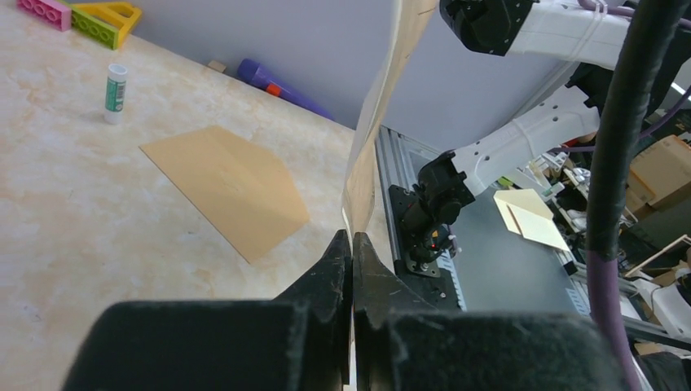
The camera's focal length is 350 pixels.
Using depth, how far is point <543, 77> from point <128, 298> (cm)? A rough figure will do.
approx. 89 cm
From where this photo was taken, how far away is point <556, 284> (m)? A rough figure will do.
approx. 0.79 m
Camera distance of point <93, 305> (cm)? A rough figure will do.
approx. 32 cm
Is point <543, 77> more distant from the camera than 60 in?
no
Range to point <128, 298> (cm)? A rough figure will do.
approx. 34 cm
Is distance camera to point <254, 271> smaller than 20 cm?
no
